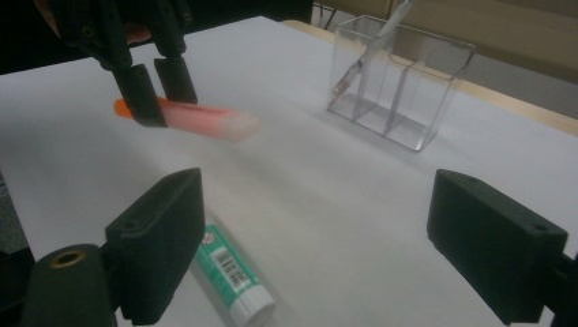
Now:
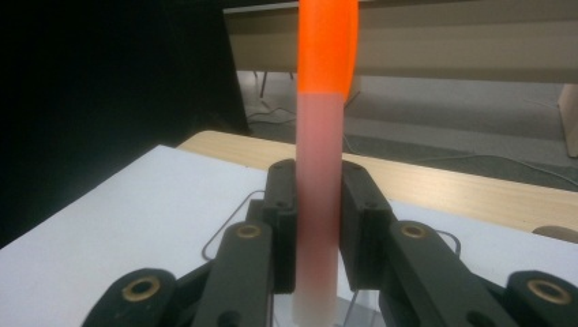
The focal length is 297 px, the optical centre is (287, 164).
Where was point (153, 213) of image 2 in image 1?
[260, 49]
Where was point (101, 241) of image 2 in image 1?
[225, 53]
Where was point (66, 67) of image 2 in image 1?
out of view
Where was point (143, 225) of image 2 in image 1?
[254, 53]
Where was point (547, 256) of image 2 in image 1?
[524, 124]
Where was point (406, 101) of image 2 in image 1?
hidden
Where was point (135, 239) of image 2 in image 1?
[249, 57]
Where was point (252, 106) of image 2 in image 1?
hidden
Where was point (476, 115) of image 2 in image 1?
hidden
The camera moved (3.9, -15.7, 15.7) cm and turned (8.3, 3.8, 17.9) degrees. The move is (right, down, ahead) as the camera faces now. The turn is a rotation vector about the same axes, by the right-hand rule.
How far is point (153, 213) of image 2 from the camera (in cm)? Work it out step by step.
In image 1: (260, 49)
Lens distortion: small
With the camera's turn undone = (260, 49) rotated by (-8.3, -3.8, -17.9) degrees = (215, 111)
Shift in y = 111 − 213 = -102 px
Pixels from centre = 111 − 164 = -53 px
Depth = (focal length × move down − pixels from centre × move ahead) / shift = (297 × (-15.7) − (-53) × 15.7) / (-102) = (-4662.9 − (-832.1)) / (-102) = -3830.8 / (-102) = 37.6 cm
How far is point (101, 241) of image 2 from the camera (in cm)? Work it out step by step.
In image 1: (225, 53)
Lens distortion: small
With the camera's turn undone = (225, 53) rotated by (-8.3, -3.8, -17.9) degrees = (183, 124)
Shift in y = 124 − 241 = -117 px
Pixels from centre = 124 − 164 = -40 px
Depth = (focal length × move down − pixels from centre × move ahead) / shift = (297 × (-15.7) − (-40) × 15.7) / (-117) = (-4662.9 − (-628)) / (-117) = -4034.9 / (-117) = 34.5 cm
